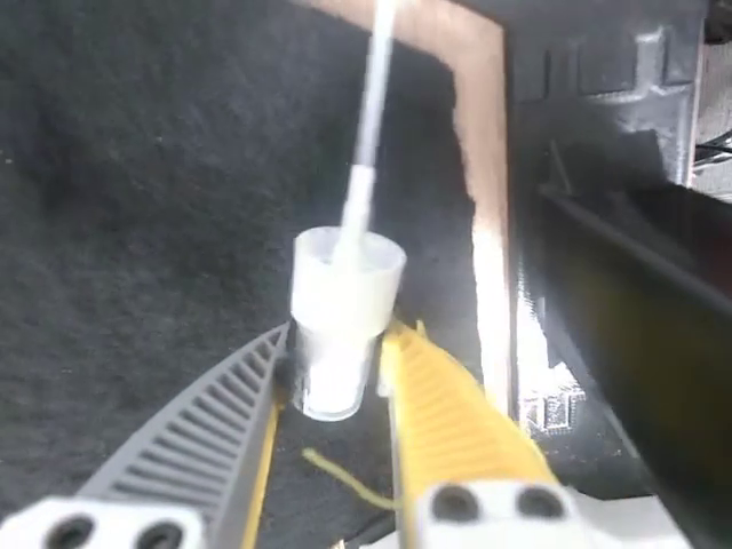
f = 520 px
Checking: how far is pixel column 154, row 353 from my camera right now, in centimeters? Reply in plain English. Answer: Along the camera's viewing axis, pixel column 154, row 353 is 14.4 cm out.
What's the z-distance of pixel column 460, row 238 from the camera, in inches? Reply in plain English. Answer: Pixel column 460, row 238 is at a depth of 5.4 in.
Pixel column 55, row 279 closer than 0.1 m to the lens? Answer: No.
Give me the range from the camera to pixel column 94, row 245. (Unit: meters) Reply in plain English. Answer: Looking through the camera, pixel column 94, row 245 is about 0.135 m away.
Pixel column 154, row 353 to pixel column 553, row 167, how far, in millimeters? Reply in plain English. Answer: The real-world distance between pixel column 154, row 353 and pixel column 553, row 167 is approximately 115 mm.
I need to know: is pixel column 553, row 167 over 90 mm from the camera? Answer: Yes.
